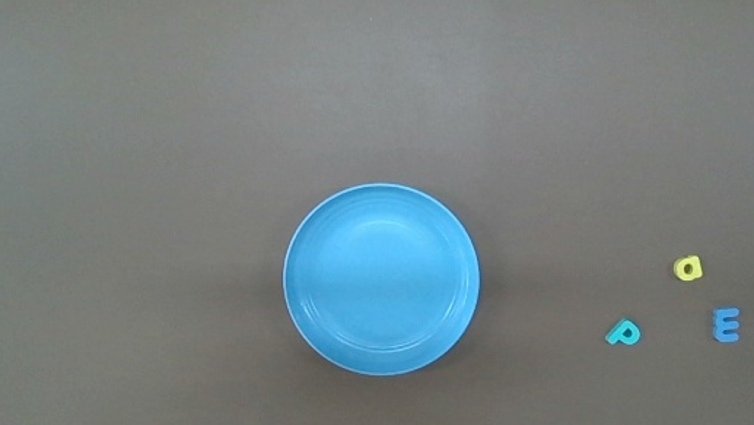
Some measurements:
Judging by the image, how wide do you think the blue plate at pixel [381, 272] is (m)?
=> 0.197 m
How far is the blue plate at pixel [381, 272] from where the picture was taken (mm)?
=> 588 mm
